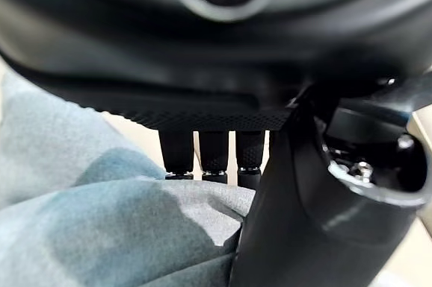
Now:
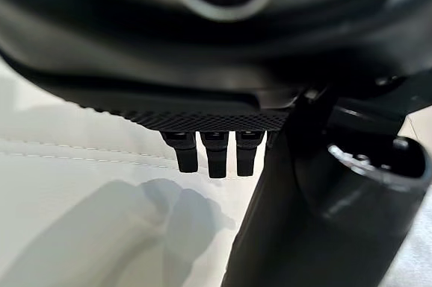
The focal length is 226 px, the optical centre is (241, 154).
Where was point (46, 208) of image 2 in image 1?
out of view
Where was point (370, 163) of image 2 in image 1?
on the gripper
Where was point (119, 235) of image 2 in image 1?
out of view
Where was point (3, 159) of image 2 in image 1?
out of view
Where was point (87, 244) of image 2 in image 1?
out of view
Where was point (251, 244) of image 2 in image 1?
on the gripper
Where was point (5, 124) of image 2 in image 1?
out of view
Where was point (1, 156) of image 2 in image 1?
out of view
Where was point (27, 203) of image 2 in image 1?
out of view
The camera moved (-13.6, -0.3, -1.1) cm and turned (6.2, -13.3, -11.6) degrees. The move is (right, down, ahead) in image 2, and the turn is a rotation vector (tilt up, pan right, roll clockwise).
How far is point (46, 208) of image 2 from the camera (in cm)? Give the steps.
In image 1: out of view, so can't triangulate
Depth ≈ 11.2 cm
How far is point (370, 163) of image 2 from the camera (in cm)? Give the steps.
In image 1: it moves with the camera, so can't triangulate
Depth ≈ 5.6 cm
